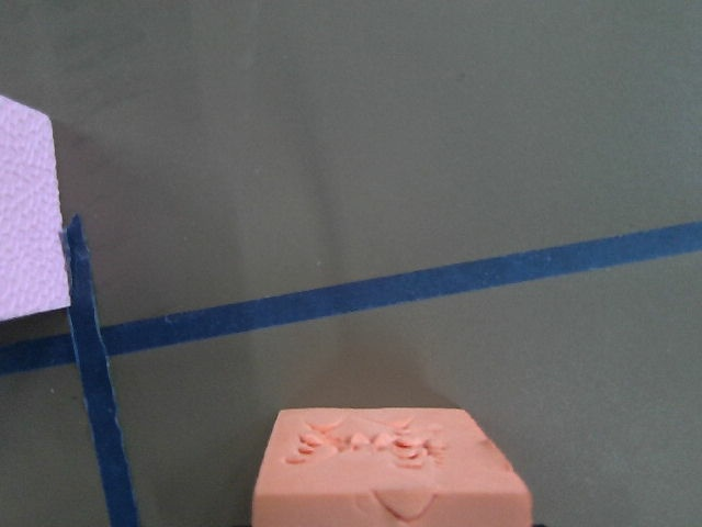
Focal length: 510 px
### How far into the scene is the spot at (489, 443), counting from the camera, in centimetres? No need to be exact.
14 centimetres

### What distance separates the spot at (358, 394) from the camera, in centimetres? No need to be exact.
17 centimetres

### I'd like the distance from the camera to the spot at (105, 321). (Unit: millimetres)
163 millimetres

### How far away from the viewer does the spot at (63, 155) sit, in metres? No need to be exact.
0.16 metres

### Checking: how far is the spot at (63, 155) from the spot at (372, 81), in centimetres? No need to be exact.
10 centimetres

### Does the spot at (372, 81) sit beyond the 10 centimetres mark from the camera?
Yes

